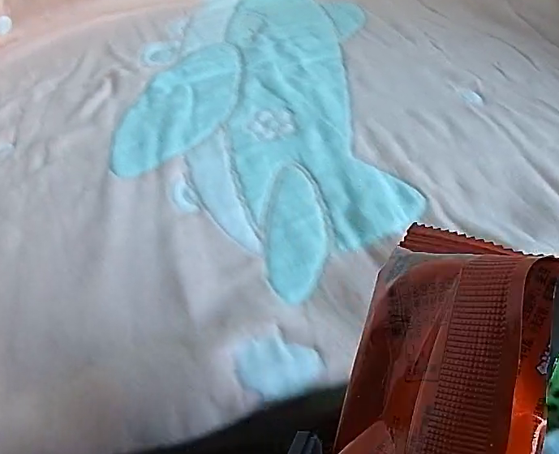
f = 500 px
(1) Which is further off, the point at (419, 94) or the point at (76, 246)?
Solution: point at (419, 94)
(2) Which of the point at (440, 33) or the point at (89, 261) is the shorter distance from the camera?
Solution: point at (89, 261)
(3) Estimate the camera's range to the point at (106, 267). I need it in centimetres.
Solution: 26.6
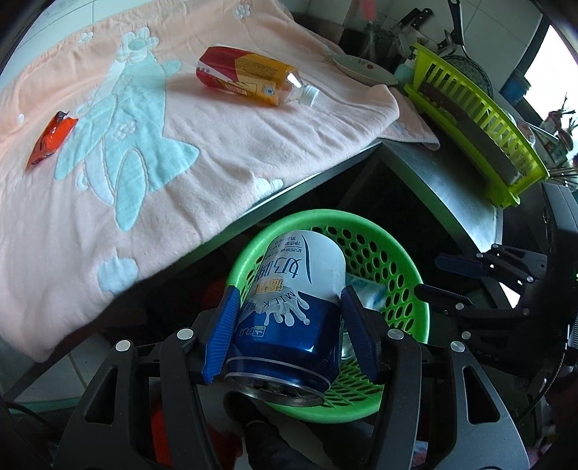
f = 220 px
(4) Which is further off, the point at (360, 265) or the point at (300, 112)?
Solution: point at (360, 265)
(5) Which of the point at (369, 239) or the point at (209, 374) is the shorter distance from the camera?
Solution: point at (209, 374)
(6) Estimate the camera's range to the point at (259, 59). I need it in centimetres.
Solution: 23.2
